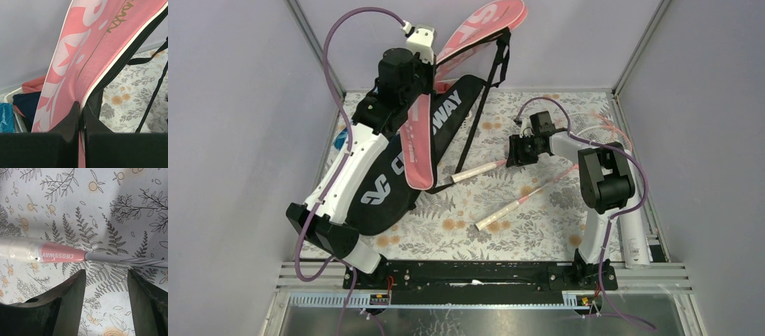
I'm aiming for the racket seen at column 62, row 255: left or right from here? Reply in plain English.
Answer: Relative to the end effector, the racket seen at column 62, row 255 falls on the left.
how much further forward from fingertips to the racket seen at column 62, row 255
Reply in plain English.
Answer: Projected onto the approach axis, the distance from the fingertips to the racket seen at column 62, row 255 comes to 0.6 centimeters.
